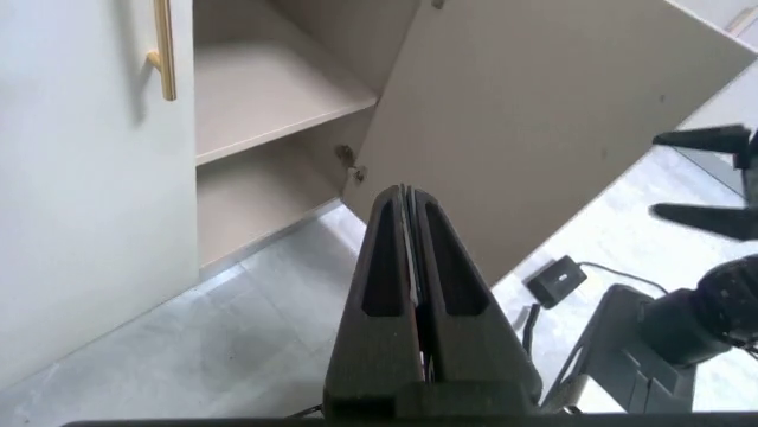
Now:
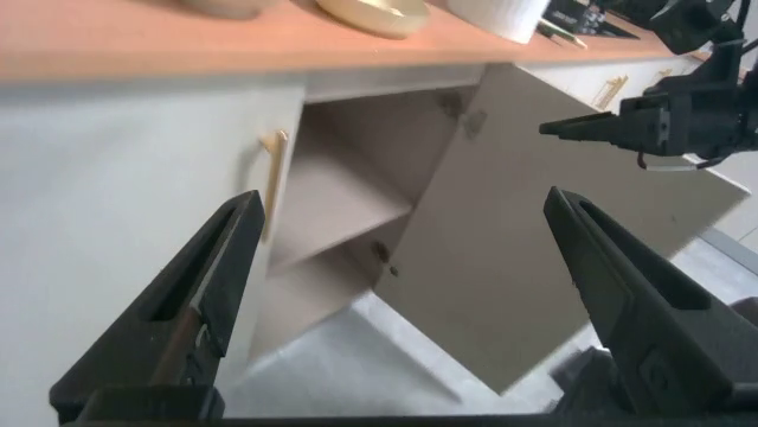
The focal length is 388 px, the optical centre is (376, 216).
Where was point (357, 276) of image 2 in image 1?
[323, 185]
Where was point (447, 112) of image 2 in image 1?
out of view
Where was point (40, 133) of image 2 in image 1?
out of view
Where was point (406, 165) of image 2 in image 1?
[368, 50]
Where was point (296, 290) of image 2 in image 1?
[255, 198]
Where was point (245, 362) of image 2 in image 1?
[198, 270]
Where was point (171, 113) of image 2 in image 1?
out of view
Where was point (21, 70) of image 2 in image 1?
out of view
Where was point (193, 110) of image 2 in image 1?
out of view
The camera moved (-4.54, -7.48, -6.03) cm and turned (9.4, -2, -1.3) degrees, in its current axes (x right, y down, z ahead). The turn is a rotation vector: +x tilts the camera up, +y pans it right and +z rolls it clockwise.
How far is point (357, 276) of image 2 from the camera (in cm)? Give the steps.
Match in image 1: (323, 185)
Lens distortion: small
Without the rotation = (323, 185) rotated by (-9.4, 2, 1.3) degrees = (337, 248)
Disparity in y = 248 − 276 = -28 px
Pixels from centre = 248 − 216 = 32 px
Depth = (focal length × move down − pixels from centre × move ahead) ÷ disparity = (388 × (-7.48) − 32 × (-6.03)) ÷ (-28) = (-2902.24 − (-192.96)) ÷ (-28) = -2709.28 ÷ (-28) = 96.8 cm
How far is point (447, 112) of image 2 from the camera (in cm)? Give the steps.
Match in image 1: out of view, so can't triangulate
Depth by eye ≈ 68.7 cm
